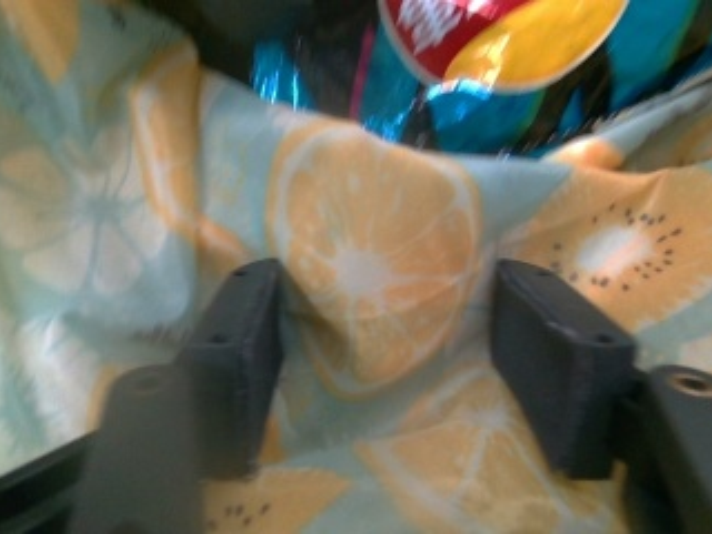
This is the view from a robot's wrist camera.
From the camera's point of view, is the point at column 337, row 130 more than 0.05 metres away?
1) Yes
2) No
1
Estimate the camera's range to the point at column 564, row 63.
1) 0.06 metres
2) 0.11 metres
2
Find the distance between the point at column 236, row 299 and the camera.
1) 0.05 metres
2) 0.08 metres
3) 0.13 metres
2
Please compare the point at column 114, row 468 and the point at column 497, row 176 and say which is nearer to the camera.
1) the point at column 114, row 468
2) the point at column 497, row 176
1
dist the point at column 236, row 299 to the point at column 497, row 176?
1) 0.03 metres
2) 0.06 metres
2
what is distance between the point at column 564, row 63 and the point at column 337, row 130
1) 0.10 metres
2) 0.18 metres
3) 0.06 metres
3
